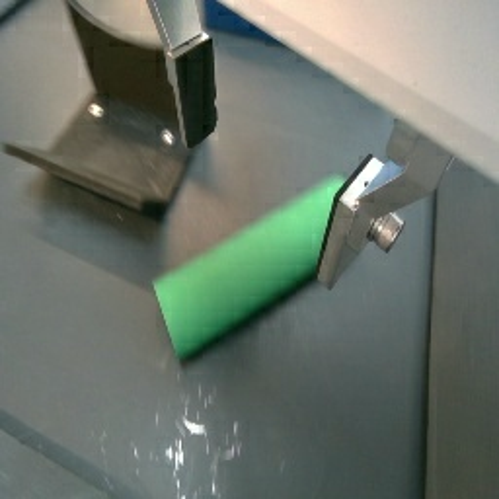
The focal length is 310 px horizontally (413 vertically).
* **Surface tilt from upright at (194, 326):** 50 deg
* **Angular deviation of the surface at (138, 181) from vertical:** 89 deg
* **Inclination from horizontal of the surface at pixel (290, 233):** 3 deg
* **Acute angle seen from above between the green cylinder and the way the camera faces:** 58 deg
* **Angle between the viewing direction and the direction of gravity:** 33 deg
